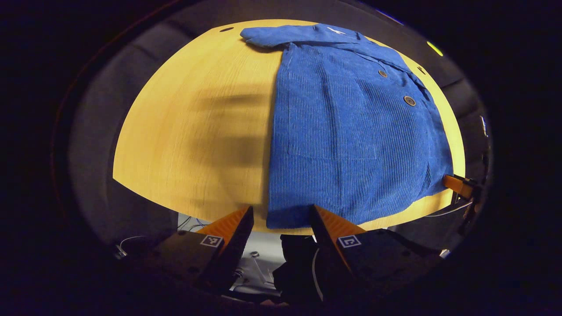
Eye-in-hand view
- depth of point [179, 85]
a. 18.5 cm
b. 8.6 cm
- a.
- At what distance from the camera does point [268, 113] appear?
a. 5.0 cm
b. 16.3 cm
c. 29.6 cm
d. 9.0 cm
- b.
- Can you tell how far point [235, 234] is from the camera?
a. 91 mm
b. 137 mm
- a.
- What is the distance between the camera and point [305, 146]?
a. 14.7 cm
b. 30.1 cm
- a.
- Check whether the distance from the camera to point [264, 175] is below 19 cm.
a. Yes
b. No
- a.
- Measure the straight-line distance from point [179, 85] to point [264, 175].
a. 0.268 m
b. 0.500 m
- a.
